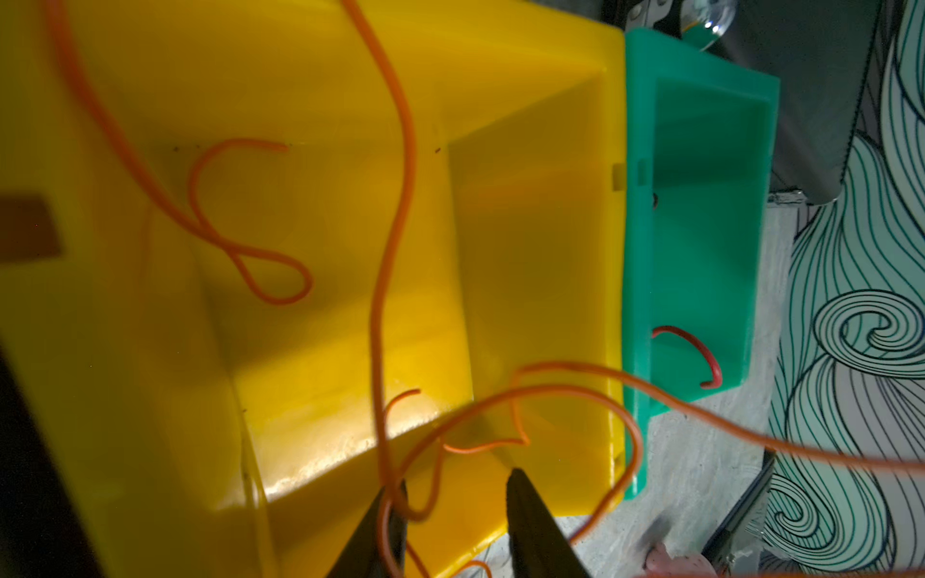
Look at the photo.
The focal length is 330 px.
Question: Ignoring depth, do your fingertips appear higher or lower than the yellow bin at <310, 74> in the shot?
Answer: lower

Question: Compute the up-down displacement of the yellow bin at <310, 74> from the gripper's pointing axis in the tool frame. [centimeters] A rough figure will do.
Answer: up by 10

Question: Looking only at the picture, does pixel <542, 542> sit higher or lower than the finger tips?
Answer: lower

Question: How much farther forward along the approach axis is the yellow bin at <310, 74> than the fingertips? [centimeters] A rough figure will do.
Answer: 2

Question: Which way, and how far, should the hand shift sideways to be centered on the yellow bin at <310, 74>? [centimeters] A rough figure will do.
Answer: left by 3

